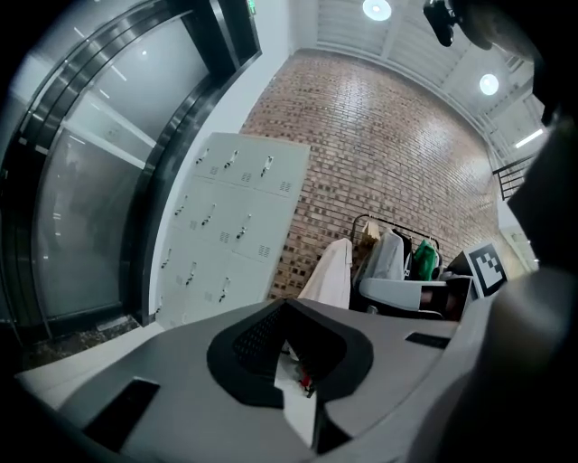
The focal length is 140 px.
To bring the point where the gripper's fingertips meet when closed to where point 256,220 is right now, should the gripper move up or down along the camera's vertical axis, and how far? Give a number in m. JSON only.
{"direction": "up", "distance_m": 0.112}

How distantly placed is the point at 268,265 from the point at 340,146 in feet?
4.848

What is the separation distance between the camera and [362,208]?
4.120 feet

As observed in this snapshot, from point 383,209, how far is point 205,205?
5.381 feet

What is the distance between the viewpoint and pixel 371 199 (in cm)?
126.1

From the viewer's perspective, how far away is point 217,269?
0.848 meters

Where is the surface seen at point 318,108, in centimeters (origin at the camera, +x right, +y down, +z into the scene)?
(42.2, -162.4, 144.5)

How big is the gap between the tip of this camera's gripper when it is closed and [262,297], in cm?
82.4

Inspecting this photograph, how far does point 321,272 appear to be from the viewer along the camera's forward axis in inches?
37.67

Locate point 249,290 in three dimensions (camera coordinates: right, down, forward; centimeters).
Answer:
(-24.1, 40.0, 82.3)

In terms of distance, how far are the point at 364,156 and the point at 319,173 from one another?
60.1 centimetres

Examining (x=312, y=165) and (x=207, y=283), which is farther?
(x=312, y=165)

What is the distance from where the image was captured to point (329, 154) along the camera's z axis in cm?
134.6

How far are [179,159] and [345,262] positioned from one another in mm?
1480

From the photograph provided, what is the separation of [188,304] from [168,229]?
0.614m

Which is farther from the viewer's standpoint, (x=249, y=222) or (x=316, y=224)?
(x=316, y=224)

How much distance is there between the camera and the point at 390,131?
1356 millimetres

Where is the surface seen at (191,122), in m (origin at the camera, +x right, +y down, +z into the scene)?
(-0.796, -0.887, 0.815)

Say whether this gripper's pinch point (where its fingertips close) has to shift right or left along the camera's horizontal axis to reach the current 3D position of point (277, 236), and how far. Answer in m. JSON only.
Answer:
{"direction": "left", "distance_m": 0.066}

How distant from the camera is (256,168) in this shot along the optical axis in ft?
3.007

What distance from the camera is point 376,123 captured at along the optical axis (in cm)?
137.8

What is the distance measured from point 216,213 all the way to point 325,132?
149.6 cm

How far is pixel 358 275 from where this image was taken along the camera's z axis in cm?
114.2

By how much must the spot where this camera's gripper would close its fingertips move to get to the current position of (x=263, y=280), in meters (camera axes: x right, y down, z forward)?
(-0.158, 0.275, 0.716)

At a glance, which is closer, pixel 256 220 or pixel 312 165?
pixel 256 220
